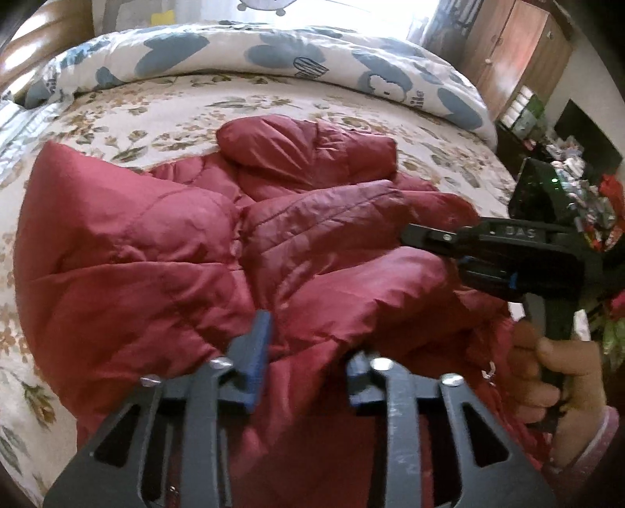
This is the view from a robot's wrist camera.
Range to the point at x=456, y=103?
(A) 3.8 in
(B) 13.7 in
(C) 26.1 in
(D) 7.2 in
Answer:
C
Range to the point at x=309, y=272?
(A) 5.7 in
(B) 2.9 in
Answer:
A
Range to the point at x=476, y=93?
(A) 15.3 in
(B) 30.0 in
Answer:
B
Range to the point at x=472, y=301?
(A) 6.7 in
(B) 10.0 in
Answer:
A
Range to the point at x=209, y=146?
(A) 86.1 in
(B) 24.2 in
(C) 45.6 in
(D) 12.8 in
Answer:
D
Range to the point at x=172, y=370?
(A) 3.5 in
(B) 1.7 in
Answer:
A
